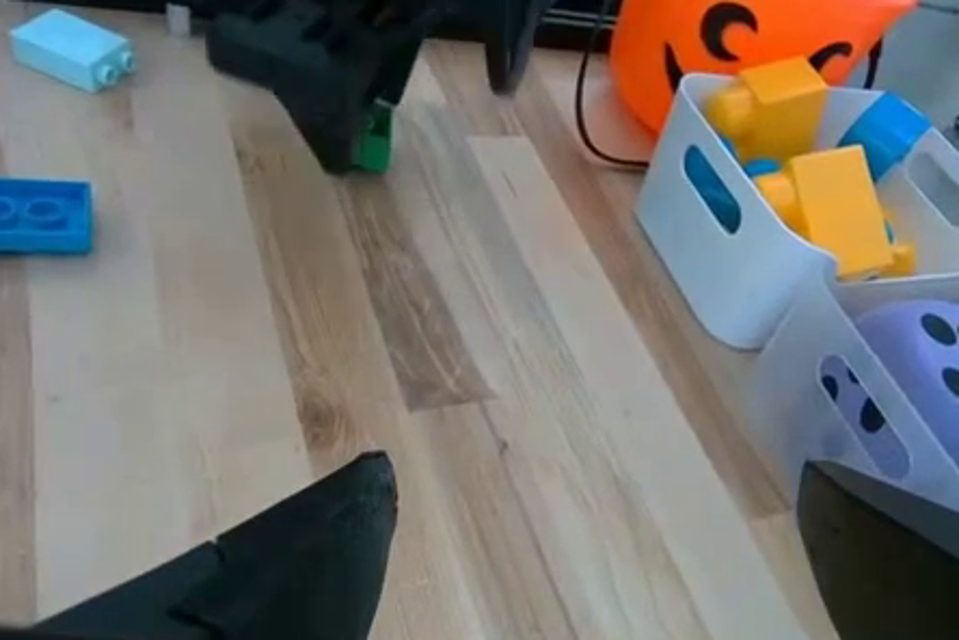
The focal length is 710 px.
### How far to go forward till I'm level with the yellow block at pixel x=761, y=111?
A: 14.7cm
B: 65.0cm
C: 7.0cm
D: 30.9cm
D

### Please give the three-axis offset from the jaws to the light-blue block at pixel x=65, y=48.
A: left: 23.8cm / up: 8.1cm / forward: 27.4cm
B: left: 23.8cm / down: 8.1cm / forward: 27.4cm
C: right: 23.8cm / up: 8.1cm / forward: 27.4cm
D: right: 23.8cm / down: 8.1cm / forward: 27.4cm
A

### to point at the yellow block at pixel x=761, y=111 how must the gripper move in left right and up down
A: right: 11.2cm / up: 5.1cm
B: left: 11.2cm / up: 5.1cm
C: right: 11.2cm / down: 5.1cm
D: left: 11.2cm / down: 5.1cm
A

